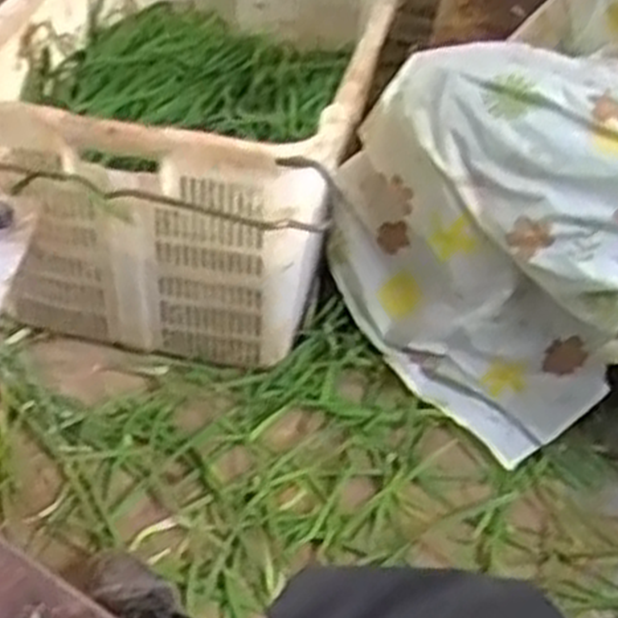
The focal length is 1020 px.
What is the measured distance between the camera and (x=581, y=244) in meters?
1.08

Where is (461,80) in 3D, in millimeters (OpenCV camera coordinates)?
(153, -230, 1047)

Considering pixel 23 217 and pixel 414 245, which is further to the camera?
pixel 414 245

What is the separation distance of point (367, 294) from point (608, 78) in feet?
1.33

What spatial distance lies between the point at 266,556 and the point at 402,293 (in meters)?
0.38

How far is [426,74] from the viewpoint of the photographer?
1071 mm

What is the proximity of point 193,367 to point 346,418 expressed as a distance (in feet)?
0.68

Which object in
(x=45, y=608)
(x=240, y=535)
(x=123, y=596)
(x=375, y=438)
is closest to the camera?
(x=45, y=608)

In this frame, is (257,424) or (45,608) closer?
(45,608)

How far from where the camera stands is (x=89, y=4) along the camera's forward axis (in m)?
1.48

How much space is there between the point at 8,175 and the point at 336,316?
44.4 centimetres

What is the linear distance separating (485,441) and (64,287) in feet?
1.84

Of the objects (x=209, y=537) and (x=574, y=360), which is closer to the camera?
(x=209, y=537)

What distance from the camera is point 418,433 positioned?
1.25 metres

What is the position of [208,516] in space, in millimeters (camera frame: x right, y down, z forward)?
(-114, 236, 1148)

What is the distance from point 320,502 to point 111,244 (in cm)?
38.8

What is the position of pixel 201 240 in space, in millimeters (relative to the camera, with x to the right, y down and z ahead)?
(-122, -78, 1162)

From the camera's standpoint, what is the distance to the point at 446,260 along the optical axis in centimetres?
120.4

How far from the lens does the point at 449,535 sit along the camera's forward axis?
1.16 metres

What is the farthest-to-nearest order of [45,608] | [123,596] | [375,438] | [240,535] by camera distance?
1. [375,438]
2. [240,535]
3. [123,596]
4. [45,608]

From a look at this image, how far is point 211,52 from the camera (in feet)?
4.86

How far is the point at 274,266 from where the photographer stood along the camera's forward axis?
3.871 feet

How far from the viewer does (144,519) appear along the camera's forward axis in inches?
45.14
